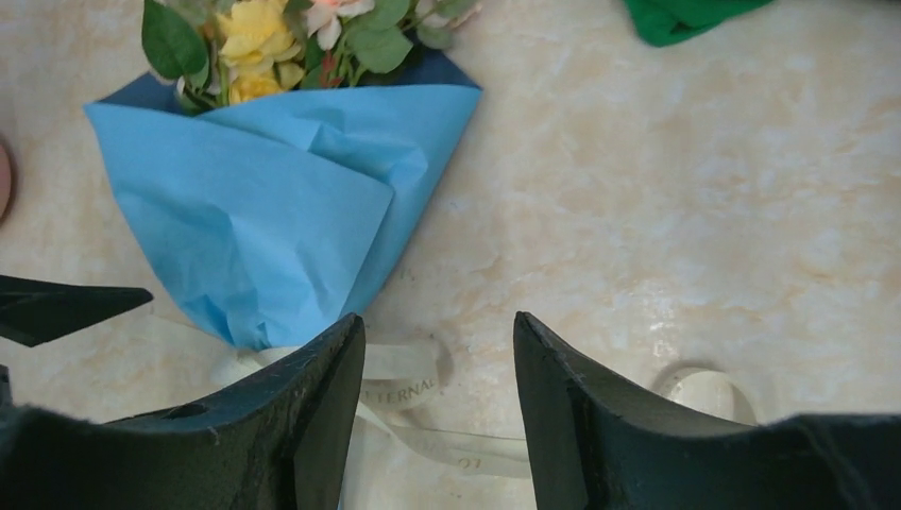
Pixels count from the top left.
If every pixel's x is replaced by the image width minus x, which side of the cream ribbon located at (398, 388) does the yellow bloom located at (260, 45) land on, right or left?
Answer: right
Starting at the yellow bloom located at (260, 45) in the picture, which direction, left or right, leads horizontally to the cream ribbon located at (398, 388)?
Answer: right
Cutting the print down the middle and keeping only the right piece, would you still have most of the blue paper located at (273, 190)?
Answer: no
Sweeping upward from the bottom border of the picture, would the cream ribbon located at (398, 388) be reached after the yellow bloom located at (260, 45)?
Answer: no
